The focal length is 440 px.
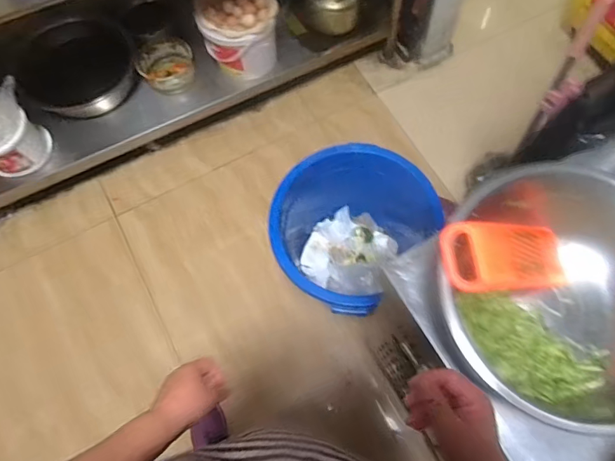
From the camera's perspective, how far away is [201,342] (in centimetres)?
147.1

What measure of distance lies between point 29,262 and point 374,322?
123.3 centimetres

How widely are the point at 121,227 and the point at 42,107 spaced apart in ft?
1.495

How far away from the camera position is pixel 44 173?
1579mm

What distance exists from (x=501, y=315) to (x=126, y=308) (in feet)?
4.243

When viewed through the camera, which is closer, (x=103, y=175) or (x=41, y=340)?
(x=41, y=340)

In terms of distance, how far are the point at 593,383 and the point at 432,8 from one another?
4.823ft

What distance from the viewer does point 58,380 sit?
1.490 meters

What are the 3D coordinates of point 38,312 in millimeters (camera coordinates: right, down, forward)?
(-898, 274, 1558)

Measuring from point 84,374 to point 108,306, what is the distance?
22.4 centimetres

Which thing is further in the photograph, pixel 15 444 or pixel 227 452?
pixel 15 444

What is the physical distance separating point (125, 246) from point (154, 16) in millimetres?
1026

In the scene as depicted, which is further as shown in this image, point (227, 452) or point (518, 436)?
point (518, 436)

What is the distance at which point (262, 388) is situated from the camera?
4.706 ft

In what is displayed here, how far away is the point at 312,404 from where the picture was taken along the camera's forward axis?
141.7 centimetres

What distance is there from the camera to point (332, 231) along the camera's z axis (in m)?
1.430

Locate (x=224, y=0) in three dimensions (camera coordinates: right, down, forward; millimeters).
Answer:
(-270, -762, 1481)

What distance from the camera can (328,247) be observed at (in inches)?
55.14

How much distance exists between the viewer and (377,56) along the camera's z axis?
175.7 centimetres

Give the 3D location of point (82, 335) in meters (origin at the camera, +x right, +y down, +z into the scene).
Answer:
(-0.744, 0.350, 1.531)

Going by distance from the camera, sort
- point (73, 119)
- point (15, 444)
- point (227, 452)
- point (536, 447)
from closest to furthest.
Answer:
point (227, 452), point (536, 447), point (15, 444), point (73, 119)

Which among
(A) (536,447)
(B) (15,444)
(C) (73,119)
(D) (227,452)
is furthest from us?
(C) (73,119)

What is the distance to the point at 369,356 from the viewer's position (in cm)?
142.8
